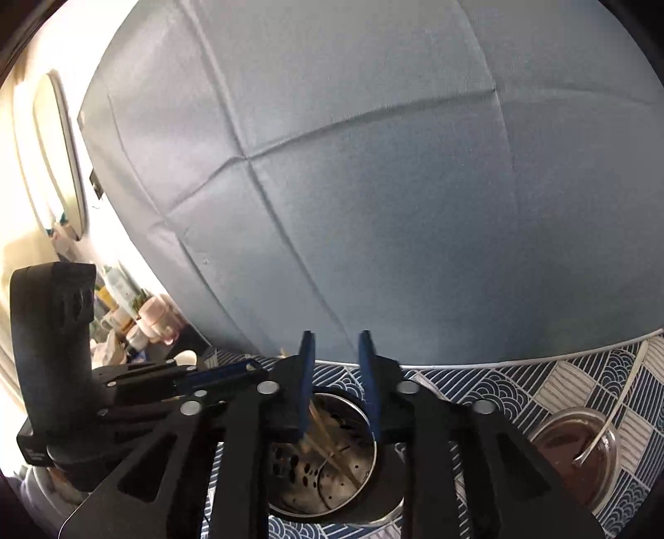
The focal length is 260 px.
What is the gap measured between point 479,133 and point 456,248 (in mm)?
97

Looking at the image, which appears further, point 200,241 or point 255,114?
point 200,241

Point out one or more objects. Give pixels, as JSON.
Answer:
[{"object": "perforated steel utensil holder", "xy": [365, 418]}, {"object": "small steel cup", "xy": [577, 456]}]

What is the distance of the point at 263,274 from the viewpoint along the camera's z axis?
299 mm

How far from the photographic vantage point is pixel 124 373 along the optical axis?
0.391 feet

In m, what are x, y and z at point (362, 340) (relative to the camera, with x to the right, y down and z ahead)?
(0.014, 0.029, 0.114)

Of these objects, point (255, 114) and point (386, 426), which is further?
point (255, 114)

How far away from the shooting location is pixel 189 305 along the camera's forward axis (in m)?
0.451

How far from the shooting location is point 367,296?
0.873ft

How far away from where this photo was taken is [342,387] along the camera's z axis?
0.351 m

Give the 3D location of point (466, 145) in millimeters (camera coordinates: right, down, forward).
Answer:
(93, -90, 142)

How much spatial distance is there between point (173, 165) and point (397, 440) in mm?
323

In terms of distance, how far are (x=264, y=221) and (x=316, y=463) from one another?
0.877ft

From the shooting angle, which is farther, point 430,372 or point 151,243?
point 151,243

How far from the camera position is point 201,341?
541 mm

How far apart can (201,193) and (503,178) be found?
0.953 feet

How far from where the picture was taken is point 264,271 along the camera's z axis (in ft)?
0.969

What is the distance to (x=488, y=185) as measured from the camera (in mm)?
153
